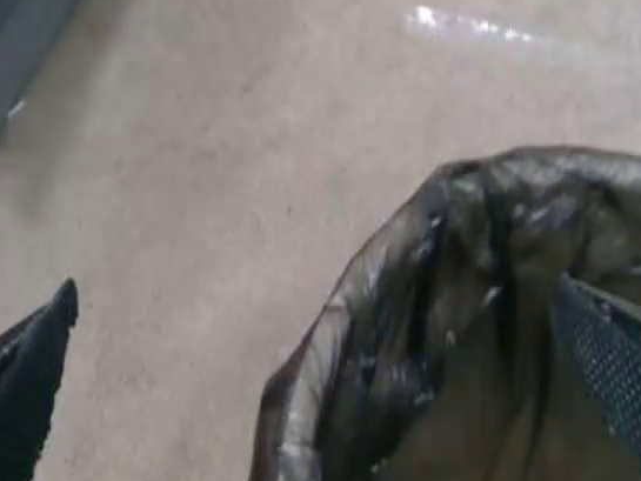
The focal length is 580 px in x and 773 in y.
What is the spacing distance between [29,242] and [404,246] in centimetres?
41.6

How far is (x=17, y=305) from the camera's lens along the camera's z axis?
48.9cm

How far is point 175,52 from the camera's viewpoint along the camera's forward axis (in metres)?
0.677

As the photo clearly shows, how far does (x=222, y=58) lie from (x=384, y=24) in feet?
0.653

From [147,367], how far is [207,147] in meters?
0.203

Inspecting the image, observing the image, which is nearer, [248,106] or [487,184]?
[487,184]

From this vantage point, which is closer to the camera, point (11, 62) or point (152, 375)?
point (152, 375)

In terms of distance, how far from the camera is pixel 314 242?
1.830ft

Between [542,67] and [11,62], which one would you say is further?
[542,67]

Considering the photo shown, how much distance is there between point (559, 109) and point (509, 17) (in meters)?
0.132

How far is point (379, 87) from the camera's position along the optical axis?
0.665 m

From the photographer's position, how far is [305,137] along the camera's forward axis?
0.622m

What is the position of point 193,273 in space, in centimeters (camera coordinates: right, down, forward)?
(-11.9, 2.3, 52.6)

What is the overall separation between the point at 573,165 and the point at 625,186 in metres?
0.021

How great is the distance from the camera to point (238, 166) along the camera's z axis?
599 millimetres

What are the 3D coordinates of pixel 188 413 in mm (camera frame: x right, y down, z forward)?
(-108, 106, 458)

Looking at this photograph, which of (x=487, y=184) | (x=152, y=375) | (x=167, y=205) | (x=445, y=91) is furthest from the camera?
(x=445, y=91)

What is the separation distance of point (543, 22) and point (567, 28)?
0.028 meters

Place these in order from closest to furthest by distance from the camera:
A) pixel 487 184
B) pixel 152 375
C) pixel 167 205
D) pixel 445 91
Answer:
pixel 487 184 → pixel 152 375 → pixel 167 205 → pixel 445 91

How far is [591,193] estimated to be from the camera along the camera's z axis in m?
0.262

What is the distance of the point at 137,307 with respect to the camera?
0.500m

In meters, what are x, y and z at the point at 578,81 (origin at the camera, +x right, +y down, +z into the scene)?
(0.287, -0.133, 0.693)

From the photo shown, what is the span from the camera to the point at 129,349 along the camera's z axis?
47.9 centimetres
